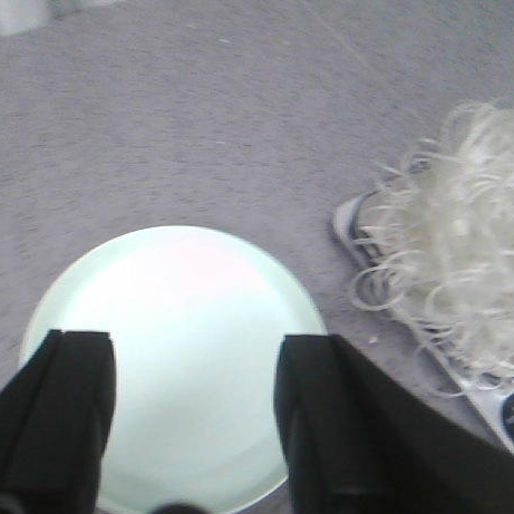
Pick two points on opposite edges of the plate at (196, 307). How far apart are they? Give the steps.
True span ≈ 18.3 cm
Edge pixels: (116, 238), (258, 500)
Span in pixels = √((258 - 116)² + (500 - 238)²) = 298 px
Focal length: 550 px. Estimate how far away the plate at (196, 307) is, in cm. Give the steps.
Distance = focal length × true span / span in pixels = 550 × 18.3 / 298 = 33.8 cm
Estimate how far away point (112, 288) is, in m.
0.370
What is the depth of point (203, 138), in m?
0.447
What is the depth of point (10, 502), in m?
0.069
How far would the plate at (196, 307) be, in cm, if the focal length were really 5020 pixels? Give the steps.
Distance = focal length × true span / span in pixels = 5020 × 18.3 / 298 = 308.3 cm
